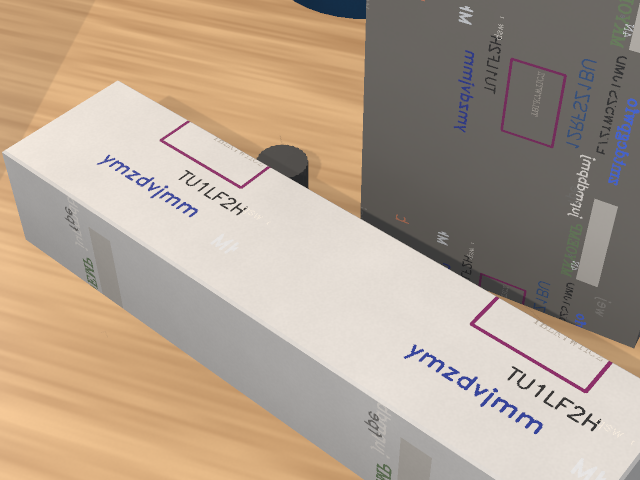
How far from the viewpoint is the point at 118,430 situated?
1.004ft

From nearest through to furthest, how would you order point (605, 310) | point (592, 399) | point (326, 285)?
point (592, 399) → point (326, 285) → point (605, 310)

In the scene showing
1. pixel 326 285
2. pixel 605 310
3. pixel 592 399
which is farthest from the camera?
pixel 605 310

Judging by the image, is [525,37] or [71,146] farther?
[71,146]

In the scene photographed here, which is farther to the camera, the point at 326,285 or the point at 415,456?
the point at 326,285

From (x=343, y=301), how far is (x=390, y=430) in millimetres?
37

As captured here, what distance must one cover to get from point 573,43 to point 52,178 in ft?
0.50

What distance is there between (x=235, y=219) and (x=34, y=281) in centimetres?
7.8

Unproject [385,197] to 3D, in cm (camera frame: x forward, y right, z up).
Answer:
(33.8, 2.0, 1.3)

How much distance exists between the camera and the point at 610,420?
260 millimetres

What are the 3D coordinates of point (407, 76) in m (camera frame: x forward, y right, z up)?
(0.303, 0.024, 0.045)

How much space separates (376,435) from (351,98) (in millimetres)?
171

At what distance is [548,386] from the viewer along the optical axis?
268 mm

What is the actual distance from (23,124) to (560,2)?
217mm

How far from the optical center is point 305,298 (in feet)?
0.95

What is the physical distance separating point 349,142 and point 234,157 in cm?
7.5

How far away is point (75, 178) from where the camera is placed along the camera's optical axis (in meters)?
0.32

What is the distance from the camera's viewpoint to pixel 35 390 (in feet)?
1.04

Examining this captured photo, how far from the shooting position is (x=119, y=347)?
0.33m

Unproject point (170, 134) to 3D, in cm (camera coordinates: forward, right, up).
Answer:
(33.7, -4.6, 3.2)

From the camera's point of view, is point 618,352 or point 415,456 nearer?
point 415,456

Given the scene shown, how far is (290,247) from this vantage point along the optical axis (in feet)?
0.99

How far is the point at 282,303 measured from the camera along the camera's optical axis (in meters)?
0.29
